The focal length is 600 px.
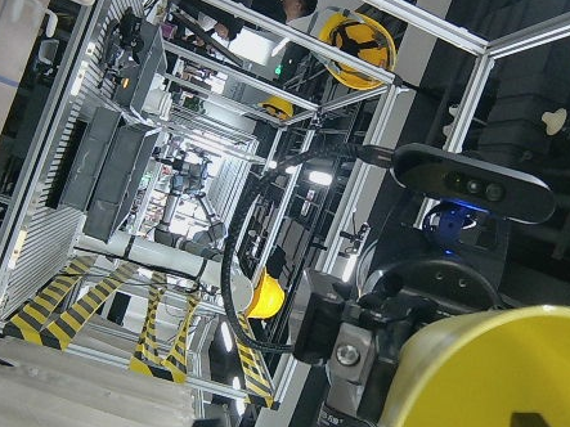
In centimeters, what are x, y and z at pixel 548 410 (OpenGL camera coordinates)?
(7.9, -5.9, -17.4)

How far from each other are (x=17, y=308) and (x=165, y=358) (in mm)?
524

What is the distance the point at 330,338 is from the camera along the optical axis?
216mm

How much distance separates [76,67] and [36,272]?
2.797 feet

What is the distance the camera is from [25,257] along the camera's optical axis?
6.342 ft

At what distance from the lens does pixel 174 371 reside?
2019mm

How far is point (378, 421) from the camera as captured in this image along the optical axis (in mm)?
179

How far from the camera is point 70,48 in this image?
1.77 m

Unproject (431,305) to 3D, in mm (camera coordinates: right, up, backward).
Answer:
(68, -43, -271)

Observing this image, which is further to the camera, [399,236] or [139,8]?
[139,8]

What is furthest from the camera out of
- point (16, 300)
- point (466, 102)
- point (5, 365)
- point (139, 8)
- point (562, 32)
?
point (5, 365)

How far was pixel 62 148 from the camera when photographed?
1909 mm

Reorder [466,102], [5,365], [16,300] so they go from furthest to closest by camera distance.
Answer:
[5,365] > [16,300] > [466,102]

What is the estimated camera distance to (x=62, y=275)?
2535mm

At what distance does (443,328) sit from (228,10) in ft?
6.10

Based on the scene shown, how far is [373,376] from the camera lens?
0.18 m

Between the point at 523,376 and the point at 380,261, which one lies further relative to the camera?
the point at 380,261

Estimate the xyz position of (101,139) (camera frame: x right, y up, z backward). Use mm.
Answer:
(-604, 243, -2012)

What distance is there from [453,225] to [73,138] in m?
1.88

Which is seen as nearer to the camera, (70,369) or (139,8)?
(139,8)

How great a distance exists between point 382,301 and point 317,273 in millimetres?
46

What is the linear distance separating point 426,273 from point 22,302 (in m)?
2.13

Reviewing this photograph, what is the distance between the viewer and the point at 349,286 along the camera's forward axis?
0.28m
